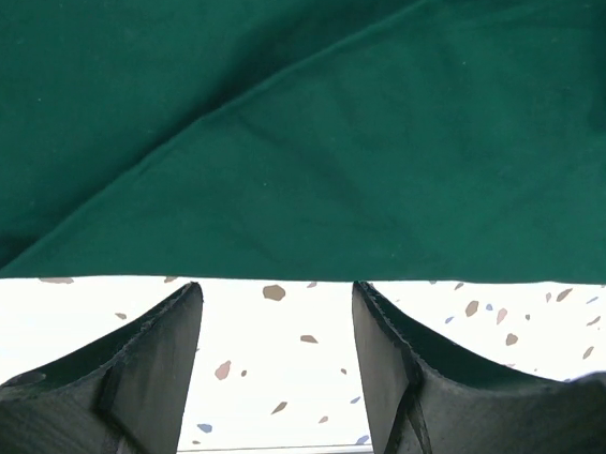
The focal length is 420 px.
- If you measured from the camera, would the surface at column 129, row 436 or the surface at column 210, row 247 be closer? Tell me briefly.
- I'd say the surface at column 129, row 436.
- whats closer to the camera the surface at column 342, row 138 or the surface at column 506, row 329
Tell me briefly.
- The surface at column 342, row 138 is closer.
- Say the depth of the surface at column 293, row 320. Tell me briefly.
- It's 13.2 in away.
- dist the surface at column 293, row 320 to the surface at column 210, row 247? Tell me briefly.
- roughly 3.7 in
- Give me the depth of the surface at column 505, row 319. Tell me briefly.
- It's roughly 16.2 in from the lens.
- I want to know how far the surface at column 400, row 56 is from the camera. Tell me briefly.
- Somewhere near 10.5 in.
